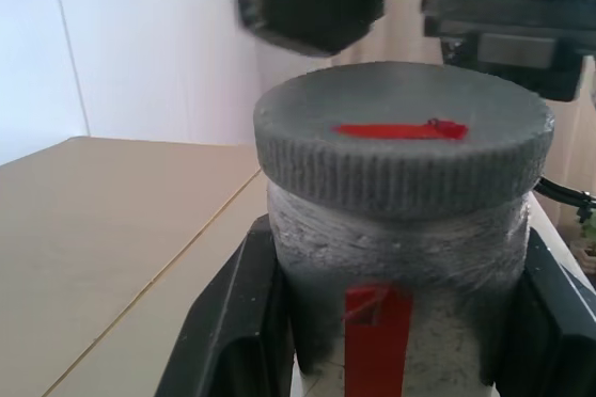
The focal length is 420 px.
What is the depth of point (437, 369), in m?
0.068
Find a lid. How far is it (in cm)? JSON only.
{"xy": [404, 139], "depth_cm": 5.5}
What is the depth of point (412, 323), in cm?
6.3
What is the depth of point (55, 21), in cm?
76.6
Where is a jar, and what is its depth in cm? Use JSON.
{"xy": [400, 299], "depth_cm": 6.0}
